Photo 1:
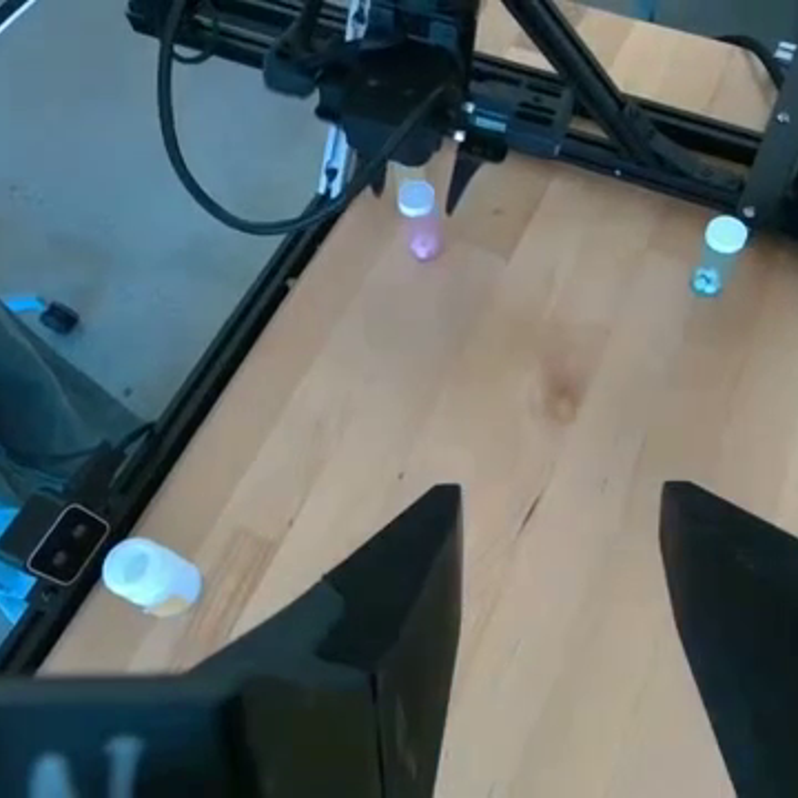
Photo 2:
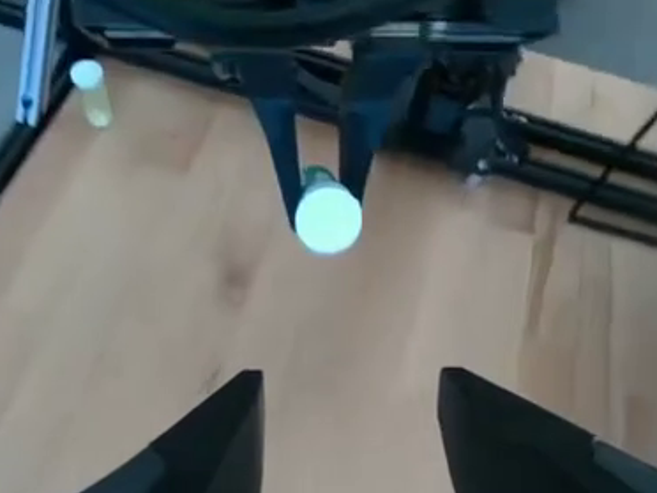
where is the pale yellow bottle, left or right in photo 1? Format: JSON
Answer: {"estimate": "left"}
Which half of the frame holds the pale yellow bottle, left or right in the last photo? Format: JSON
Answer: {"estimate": "left"}
